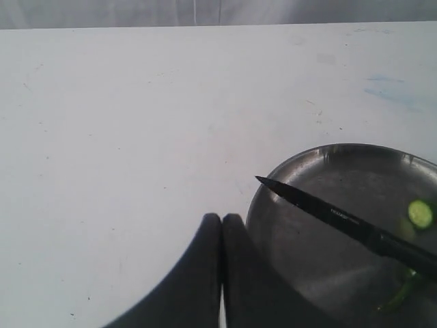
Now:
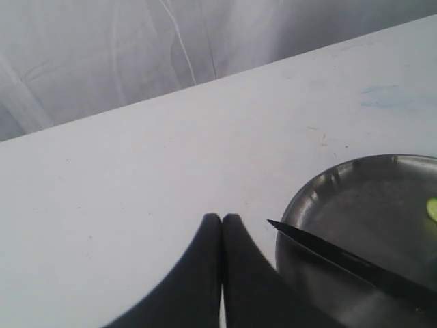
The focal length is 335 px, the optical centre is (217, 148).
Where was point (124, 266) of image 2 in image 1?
[80, 196]
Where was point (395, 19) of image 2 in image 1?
[416, 14]
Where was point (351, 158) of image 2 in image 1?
[343, 142]
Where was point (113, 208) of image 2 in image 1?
[79, 133]
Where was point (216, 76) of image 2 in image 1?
[221, 22]
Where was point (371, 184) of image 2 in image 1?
[358, 172]
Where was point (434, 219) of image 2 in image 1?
[413, 222]
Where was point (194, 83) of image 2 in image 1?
[195, 23]
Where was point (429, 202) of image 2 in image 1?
[412, 204]
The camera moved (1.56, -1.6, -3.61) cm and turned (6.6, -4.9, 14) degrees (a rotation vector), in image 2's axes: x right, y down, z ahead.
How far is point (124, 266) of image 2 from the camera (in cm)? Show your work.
Same point in image 1: (80, 196)
Lens distortion: small
With the camera's turn undone = (80, 196) rotated by (-6.6, 4.9, -14) degrees = (129, 262)
Parallax in x = 129 - 124 = 5 px, too small to triangulate
Estimated depth ≈ 38.3 cm
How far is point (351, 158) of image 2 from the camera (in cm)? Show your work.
Same point in image 1: (343, 142)
Lens distortion: small
With the camera's turn undone = (343, 142) rotated by (-6.6, 4.9, -14) degrees = (376, 146)
Parallax in x = 376 - 351 = 25 px
Pixels from centre = 376 - 217 = 159 px
Depth = (focal length * move right - pixels from centre * move ahead) / parallax = (335 * 1.56 - 159 * (-3.61)) / 25 = (522.6 - (-573.99)) / 25 = 1096.59 / 25 = 43.9 cm
